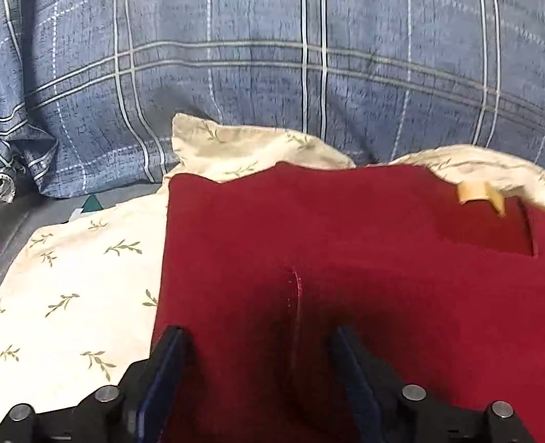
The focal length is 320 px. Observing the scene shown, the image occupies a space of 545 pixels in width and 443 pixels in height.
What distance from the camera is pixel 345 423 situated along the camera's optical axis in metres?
0.095

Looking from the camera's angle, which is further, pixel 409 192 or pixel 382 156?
pixel 382 156

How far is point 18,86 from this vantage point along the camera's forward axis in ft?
0.657

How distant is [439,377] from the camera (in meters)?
0.105

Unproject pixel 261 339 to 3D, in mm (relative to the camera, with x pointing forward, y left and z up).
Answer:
(112, 4, -43)

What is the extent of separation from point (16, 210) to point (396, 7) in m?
0.376

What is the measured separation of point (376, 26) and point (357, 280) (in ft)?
0.641

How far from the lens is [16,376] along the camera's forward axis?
4.62 inches

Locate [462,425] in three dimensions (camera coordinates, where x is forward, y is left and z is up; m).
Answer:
(0.060, -0.052, -0.052)

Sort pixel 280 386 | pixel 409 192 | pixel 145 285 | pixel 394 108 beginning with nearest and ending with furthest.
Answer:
pixel 280 386
pixel 145 285
pixel 409 192
pixel 394 108

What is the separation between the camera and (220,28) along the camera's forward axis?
0.206 m

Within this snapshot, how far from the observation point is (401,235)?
16.5 centimetres

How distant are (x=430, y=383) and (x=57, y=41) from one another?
36.1 centimetres

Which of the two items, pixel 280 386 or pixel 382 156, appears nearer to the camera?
pixel 280 386

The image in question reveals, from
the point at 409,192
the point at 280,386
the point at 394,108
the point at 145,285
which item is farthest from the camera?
the point at 394,108

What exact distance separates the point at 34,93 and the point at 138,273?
0.220 metres

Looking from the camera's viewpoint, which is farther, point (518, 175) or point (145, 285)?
point (518, 175)

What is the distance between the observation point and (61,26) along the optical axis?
0.658ft

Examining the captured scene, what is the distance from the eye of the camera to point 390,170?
8.61 inches

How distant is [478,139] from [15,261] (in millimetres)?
405

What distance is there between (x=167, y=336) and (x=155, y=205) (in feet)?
0.413

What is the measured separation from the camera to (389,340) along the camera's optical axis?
115mm

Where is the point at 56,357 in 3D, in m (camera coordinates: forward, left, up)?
(0.127, 0.114, -0.069)
